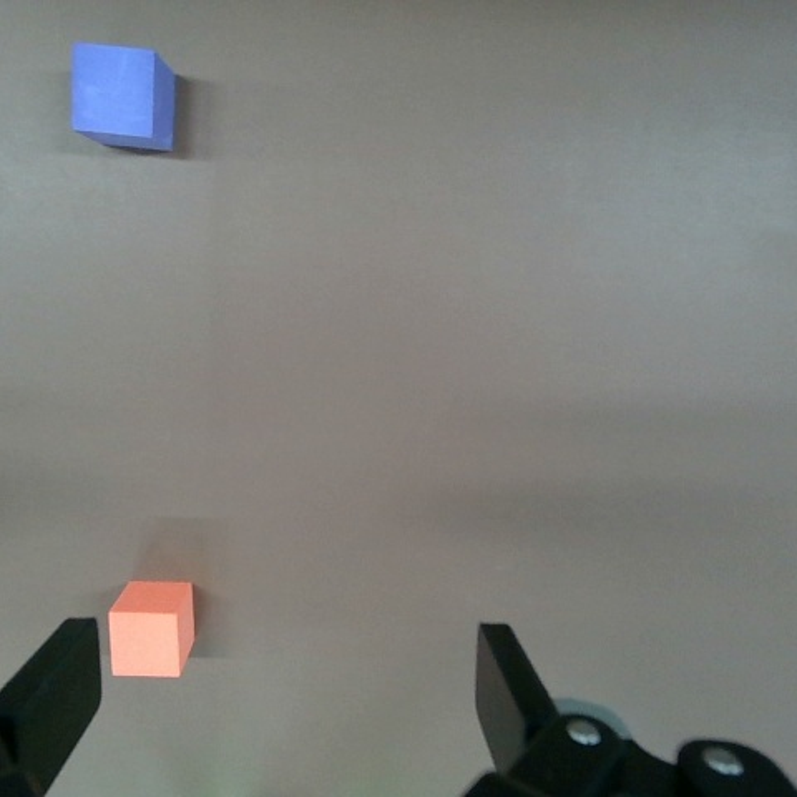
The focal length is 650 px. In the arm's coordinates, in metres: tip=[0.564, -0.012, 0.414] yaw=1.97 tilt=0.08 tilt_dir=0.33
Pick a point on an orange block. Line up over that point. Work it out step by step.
Orange block: pixel (153, 631)
Going straight down, the gripper lands at: (321, 379)
Offset right in the picture: about -0.149 m
Offset up in the picture: about -0.215 m
Picture right, in the arm's axes = (cos(yaw), sin(yaw)) = (cos(1.97), sin(1.97)) = (-0.389, 0.921)
Picture up, in the arm's axes = (-sin(yaw), cos(yaw)) = (-0.921, -0.389)
Move = offset right * picture right + offset up * picture up = -0.149 * (-0.389, 0.921) + (-0.215) * (-0.921, -0.389) = (0.256, -0.054) m
New position = tip + move = (0.564, -0.012) + (0.256, -0.054) = (0.820, -0.066) m
Distance to move = sqrt(0.256^2 + (-0.054)^2) = 0.262 m
Lined up to begin with (within 0.02 m)? 0.262 >= 0.02, so no
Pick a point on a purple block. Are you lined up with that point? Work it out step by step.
Purple block: pixel (120, 95)
Going straight down, the gripper lands at: (321, 379)
Offset right in the picture: about -0.142 m
Offset up in the picture: about 0.222 m
Picture right, in the arm's axes = (cos(yaw), sin(yaw)) = (cos(1.97), sin(1.97)) = (-0.389, 0.921)
Picture up, in the arm's axes = (-sin(yaw), cos(yaw)) = (-0.921, -0.389)
Move = offset right * picture right + offset up * picture up = -0.142 * (-0.389, 0.921) + 0.222 * (-0.921, -0.389) = (-0.149, -0.217) m
New position = tip + move = (0.564, -0.012) + (-0.149, -0.217) = (0.415, -0.229) m
Distance to move = sqrt((-0.149)^2 + (-0.217)^2) = 0.263 m
Lined up (within 0.02 m)? 0.263 >= 0.02, so no
